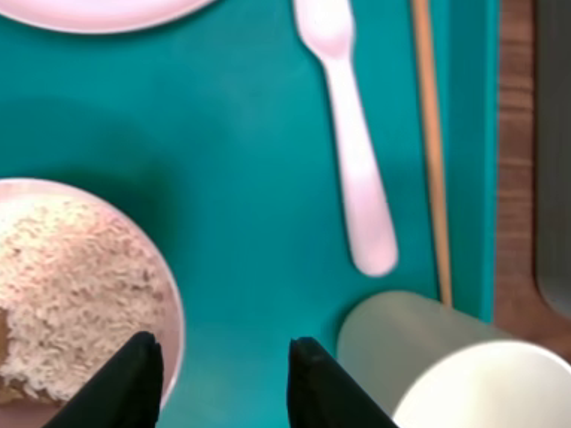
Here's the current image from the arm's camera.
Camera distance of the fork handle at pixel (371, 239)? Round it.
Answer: Roughly 24 cm.
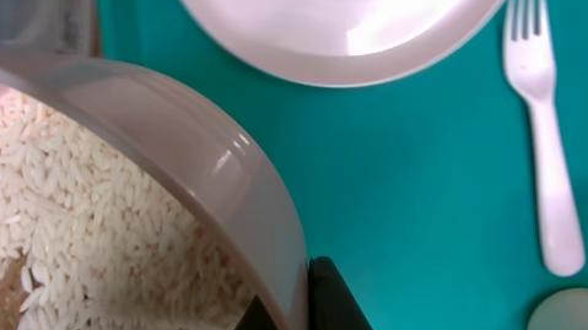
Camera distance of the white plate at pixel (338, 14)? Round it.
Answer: Roughly 21 cm.
